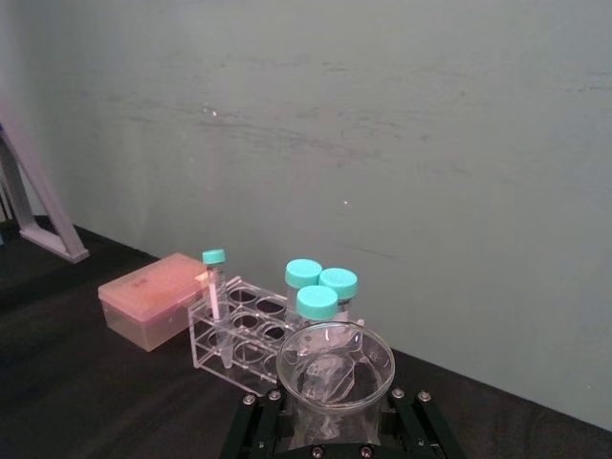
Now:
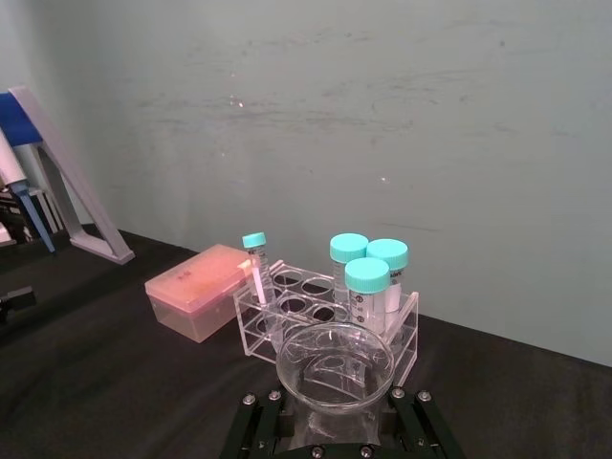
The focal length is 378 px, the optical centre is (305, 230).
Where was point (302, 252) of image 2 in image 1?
[261, 265]
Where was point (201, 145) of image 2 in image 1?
[169, 148]
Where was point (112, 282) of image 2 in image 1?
[62, 281]
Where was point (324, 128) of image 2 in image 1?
[294, 148]
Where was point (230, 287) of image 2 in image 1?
[186, 298]
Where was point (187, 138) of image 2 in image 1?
[156, 139]
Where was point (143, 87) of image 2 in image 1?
[116, 82]
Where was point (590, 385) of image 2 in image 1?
[506, 415]
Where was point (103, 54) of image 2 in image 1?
[77, 42]
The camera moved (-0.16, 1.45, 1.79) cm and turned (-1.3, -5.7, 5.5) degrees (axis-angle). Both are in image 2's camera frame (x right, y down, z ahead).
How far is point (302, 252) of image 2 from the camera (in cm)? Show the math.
Match in image 1: (261, 265)
Lens distortion: small
Without the rotation = (261, 265) rotated by (1.3, 5.7, -5.5) degrees = (302, 258)
Shift in y = 258 - 252 = 6 px, too small to triangulate
Depth: about 87.2 cm
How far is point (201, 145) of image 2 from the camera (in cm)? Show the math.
Match in image 1: (169, 148)
Lens distortion: small
Without the rotation = (169, 148) rotated by (1.3, 5.7, -5.5) degrees = (202, 153)
Shift in y = 153 - 145 = 8 px, too small to triangulate
Depth: about 91.7 cm
